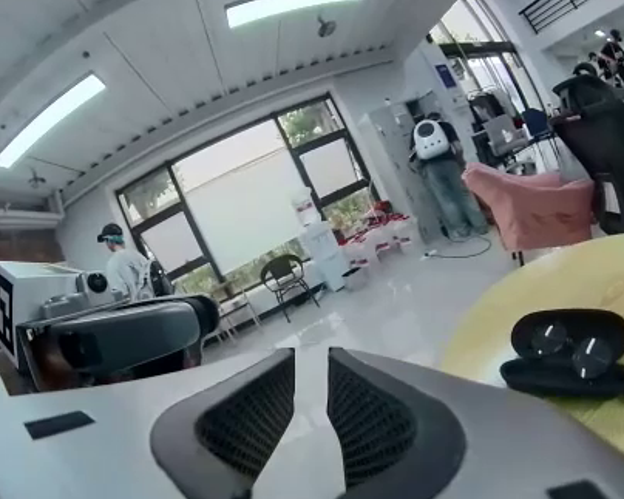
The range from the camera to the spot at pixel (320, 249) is 280 centimeters.
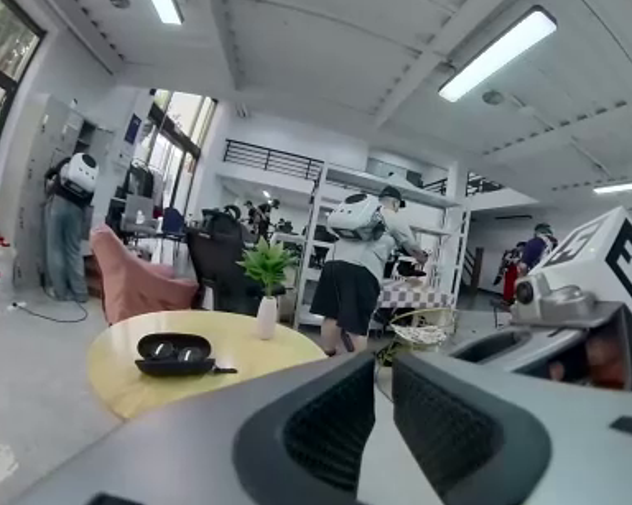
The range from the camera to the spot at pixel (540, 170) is 298 centimeters.
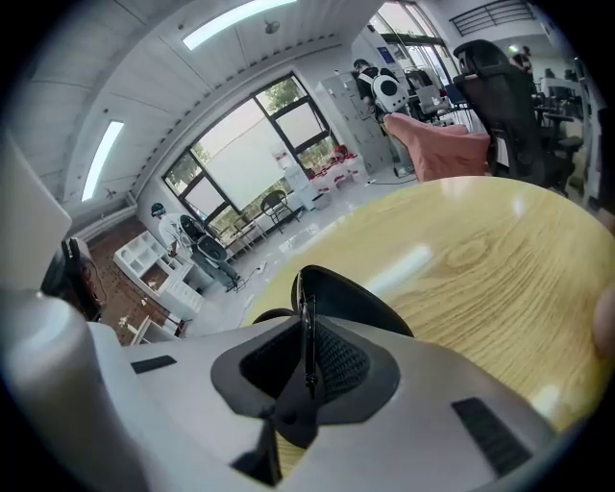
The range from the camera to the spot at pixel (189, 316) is 219 centimeters.
